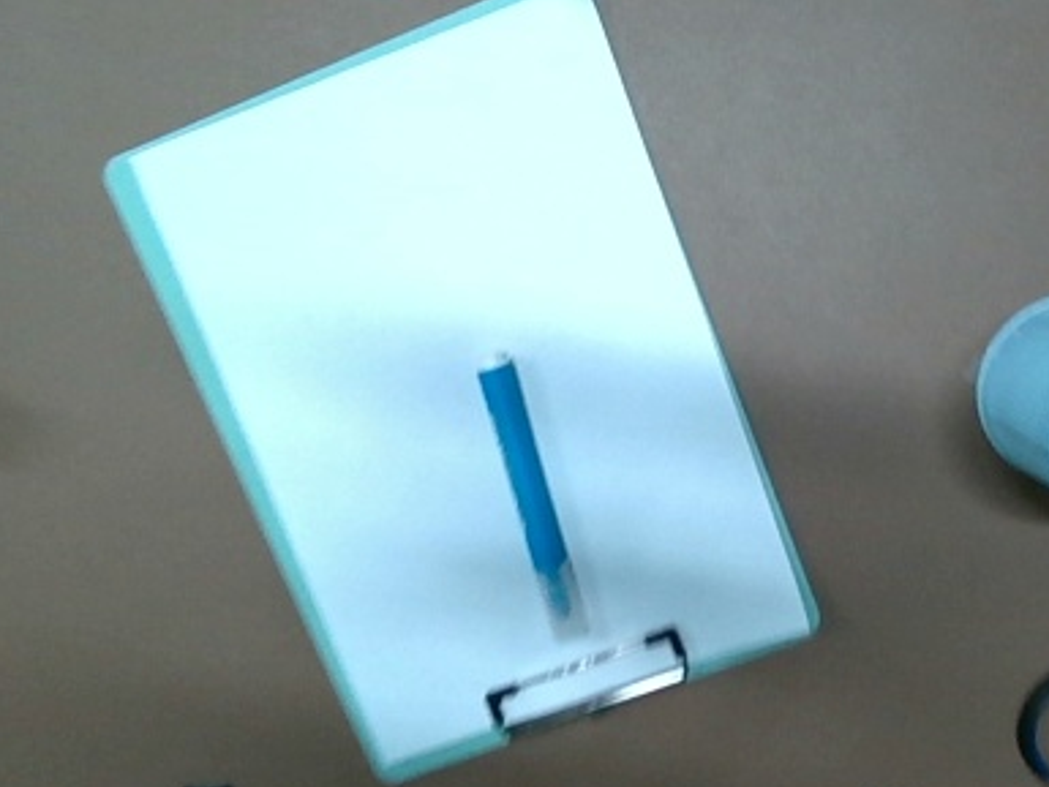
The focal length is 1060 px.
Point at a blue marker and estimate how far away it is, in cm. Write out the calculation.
Position in the image: (502, 393)
Edge pixels: (494, 363), (568, 622)
Apparent size = √((568 - 494)² + (622 - 363)²) = 269 px
Real size ≈ 12.3 cm
Depth = focal length × real size / apparent size = 1060 × 12.3 / 269 = 48.5 cm
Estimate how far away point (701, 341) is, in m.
0.46
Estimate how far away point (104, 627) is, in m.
0.49
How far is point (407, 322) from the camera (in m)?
0.46
